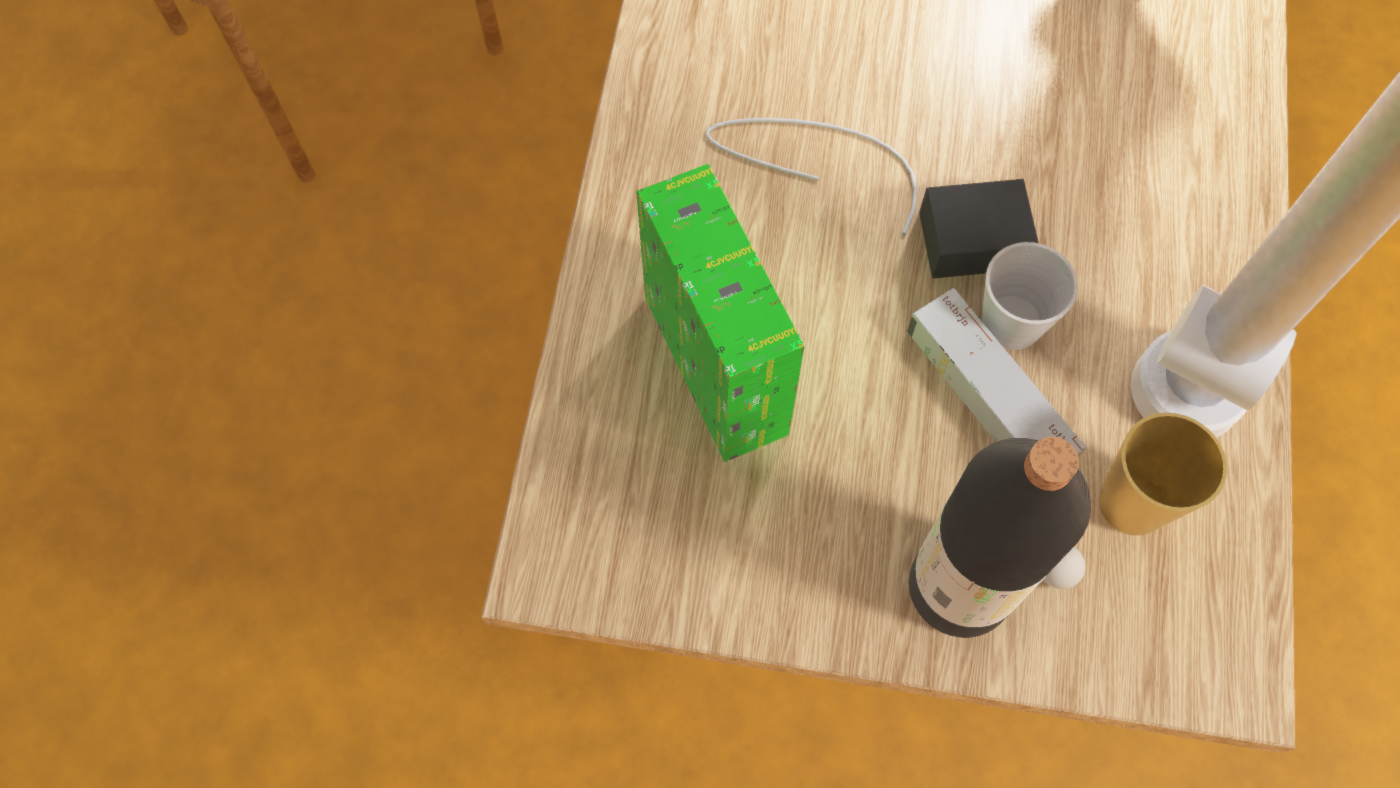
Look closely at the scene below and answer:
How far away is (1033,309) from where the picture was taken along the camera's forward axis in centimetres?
118.6

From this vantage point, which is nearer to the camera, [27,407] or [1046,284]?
[1046,284]

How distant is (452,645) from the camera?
1813mm

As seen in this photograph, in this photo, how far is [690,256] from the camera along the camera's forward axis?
39.32 inches

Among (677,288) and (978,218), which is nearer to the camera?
(677,288)

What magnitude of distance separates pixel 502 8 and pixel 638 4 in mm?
986

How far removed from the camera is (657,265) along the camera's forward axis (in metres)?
1.06

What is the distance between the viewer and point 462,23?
7.282 ft

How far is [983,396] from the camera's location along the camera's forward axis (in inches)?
43.95

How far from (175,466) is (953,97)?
49.63 inches

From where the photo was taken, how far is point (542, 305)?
2.02 meters

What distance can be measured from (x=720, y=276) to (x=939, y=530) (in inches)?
9.82

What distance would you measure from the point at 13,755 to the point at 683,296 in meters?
1.30

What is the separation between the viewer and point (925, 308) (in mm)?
1148

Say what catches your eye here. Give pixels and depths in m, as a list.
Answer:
- cup (1027,293): 1.181 m

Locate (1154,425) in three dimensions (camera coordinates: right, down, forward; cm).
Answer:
(36.4, 2.5, 104.8)

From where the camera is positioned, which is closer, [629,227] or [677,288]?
[677,288]

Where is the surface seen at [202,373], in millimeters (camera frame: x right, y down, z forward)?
(-749, -31, 1971)
